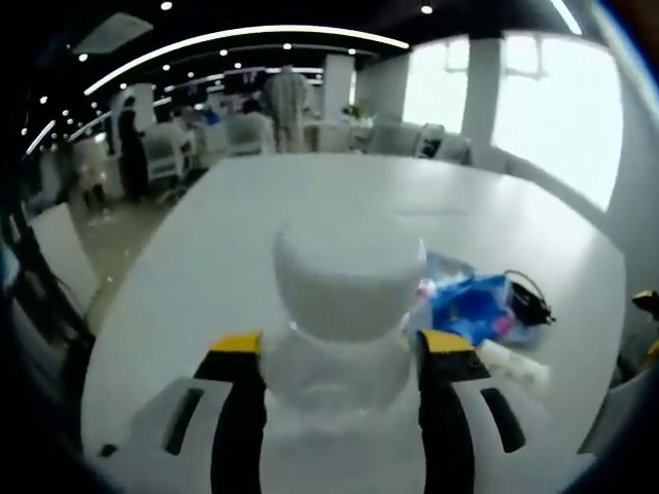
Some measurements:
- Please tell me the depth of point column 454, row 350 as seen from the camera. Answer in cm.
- approximately 7.7 centimeters
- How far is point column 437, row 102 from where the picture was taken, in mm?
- approximately 2954 millimeters
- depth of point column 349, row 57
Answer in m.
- approximately 4.081 meters
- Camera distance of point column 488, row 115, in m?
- approximately 2.017 meters
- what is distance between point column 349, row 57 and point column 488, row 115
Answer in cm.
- approximately 404.8 centimeters
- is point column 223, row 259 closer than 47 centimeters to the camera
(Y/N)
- Y
